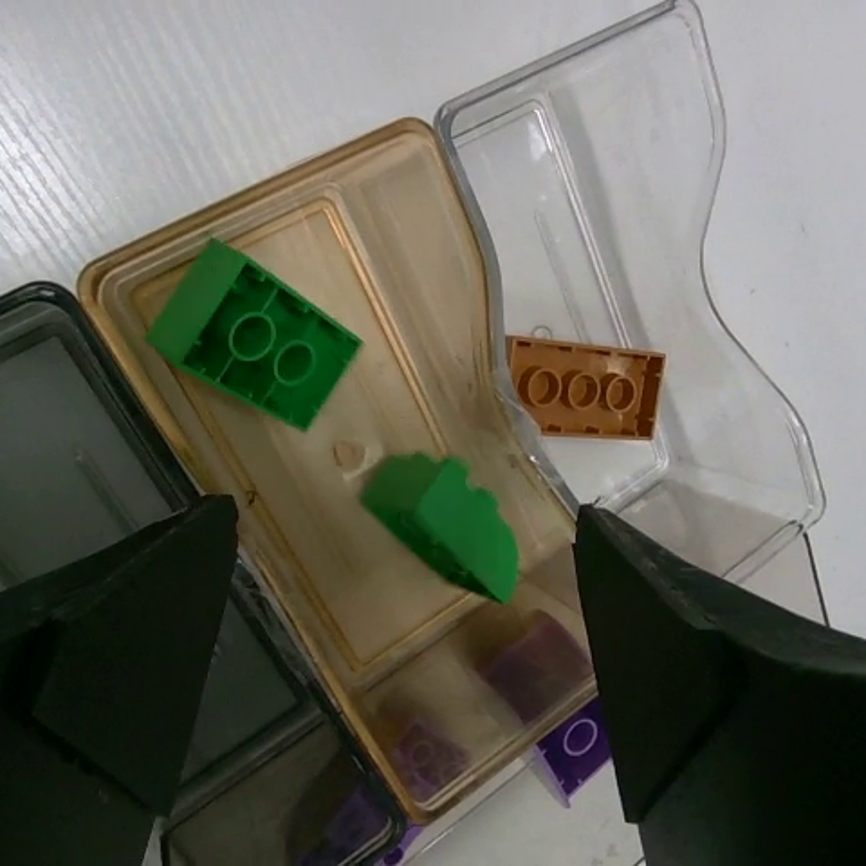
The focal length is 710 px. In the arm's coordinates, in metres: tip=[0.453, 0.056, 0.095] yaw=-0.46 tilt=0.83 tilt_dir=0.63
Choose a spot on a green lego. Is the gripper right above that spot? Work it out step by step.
Green lego: at (235, 325)
Going straight down, the gripper lands at: (296, 454)
Gap right in the picture ≈ -0.024 m
Gap up in the picture ≈ 0.039 m
Picture right, in the arm's axes = (cos(yaw), sin(yaw)) = (cos(-0.46), sin(-0.46)) = (0.896, -0.444)
Picture up, in the arm's axes = (-sin(yaw), cos(yaw)) = (0.444, 0.896)
Move = gap right · picture right + gap up · picture up = -0.024 · (0.896, -0.444) + 0.039 · (0.444, 0.896) = (-0.004, 0.046) m
Target = tip + move = (0.453, 0.056) + (-0.004, 0.046) = (0.449, 0.102) m
Length of the move = √((-0.004)² + 0.046²) = 0.046 m
Lined up (within 0.02 m)? 0.046 ≥ 0.02, so no
